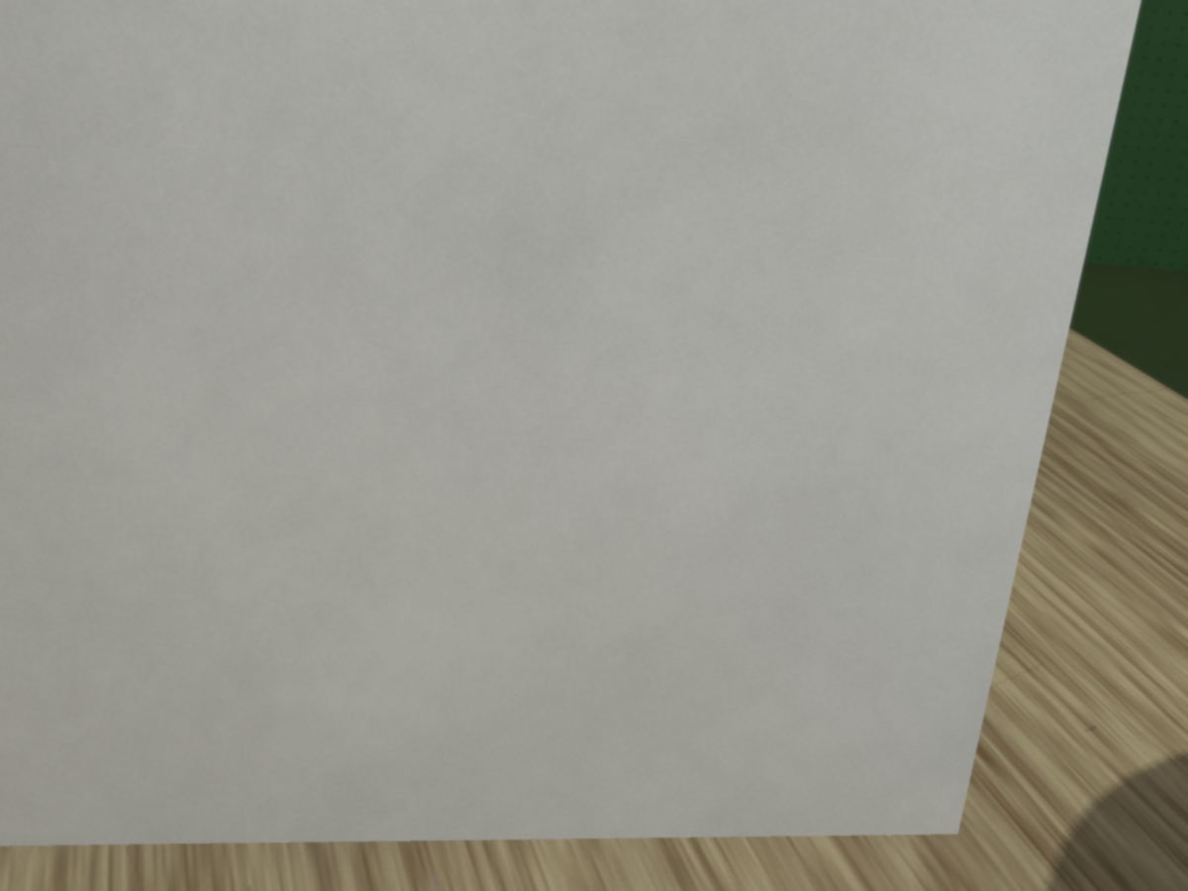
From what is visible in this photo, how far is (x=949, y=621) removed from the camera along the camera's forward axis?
0.859 feet

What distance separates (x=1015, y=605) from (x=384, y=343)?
21.6 cm

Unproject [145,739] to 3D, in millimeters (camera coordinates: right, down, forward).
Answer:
(-87, 57, 261)

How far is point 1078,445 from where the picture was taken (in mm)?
463

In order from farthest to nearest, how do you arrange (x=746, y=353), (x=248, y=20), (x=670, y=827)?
(x=670, y=827)
(x=746, y=353)
(x=248, y=20)

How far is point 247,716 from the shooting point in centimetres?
26.1

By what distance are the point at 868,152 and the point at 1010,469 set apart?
68 mm

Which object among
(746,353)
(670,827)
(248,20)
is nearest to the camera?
(248,20)

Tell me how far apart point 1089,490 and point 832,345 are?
234mm

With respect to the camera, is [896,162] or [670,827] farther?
[670,827]

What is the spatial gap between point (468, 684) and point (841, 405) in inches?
3.53

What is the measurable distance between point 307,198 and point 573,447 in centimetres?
6.3

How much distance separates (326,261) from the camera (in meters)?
0.221

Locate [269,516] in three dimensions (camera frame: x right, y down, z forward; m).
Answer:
(-0.058, 0.013, 0.241)

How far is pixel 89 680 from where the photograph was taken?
25.4 centimetres

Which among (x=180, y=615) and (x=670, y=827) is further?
(x=670, y=827)

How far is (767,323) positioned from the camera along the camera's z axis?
23.1 centimetres

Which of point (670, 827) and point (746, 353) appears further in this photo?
point (670, 827)

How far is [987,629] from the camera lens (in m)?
0.263

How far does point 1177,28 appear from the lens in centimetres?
296.4

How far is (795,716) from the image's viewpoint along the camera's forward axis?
0.885 feet

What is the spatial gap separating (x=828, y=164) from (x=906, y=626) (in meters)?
0.094

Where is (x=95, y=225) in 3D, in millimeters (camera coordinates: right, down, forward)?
(-80, -35, 215)
